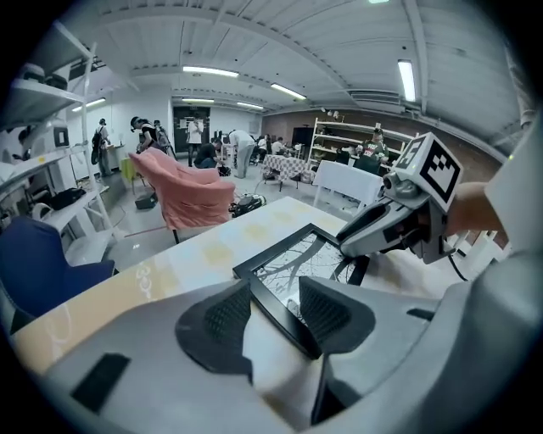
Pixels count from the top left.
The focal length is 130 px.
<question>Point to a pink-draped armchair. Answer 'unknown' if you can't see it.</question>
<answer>(188, 191)</answer>
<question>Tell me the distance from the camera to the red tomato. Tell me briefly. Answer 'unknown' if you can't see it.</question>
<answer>unknown</answer>
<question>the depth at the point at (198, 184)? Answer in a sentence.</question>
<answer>From the look of it, the point at (198, 184) is 781 millimetres from the camera.</answer>
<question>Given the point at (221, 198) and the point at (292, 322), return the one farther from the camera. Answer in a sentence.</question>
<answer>Between the point at (221, 198) and the point at (292, 322), the greater distance from the camera belongs to the point at (221, 198).</answer>
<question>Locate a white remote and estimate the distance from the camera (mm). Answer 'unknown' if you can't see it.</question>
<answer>unknown</answer>
